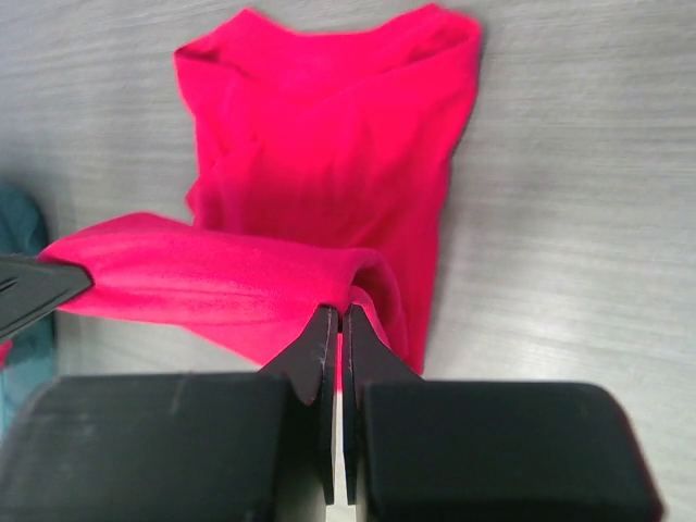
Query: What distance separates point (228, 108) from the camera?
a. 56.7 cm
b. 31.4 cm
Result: b
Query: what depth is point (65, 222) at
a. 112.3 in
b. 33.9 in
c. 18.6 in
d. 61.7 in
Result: c
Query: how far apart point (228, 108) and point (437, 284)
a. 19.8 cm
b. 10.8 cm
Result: a
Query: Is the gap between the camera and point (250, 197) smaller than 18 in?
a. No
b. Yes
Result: b
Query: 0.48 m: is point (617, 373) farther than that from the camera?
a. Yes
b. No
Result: b
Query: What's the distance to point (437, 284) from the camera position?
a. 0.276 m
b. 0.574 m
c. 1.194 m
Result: a
